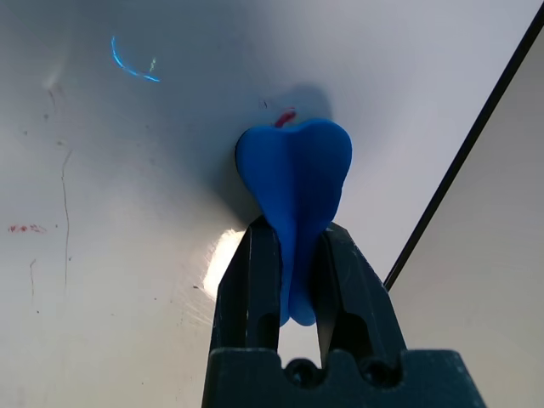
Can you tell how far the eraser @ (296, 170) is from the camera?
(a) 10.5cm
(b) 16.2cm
(a) 10.5cm
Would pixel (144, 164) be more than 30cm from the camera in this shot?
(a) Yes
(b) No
(b) No
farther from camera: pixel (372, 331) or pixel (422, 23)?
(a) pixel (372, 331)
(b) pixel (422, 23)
(b) pixel (422, 23)
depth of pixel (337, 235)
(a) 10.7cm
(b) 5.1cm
(a) 10.7cm
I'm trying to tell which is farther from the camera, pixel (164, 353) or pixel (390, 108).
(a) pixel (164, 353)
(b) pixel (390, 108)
(a) pixel (164, 353)
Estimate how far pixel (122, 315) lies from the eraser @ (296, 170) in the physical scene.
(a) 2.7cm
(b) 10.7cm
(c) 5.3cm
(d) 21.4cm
(b) 10.7cm
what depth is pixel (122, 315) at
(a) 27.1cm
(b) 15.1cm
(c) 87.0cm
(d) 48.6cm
(b) 15.1cm
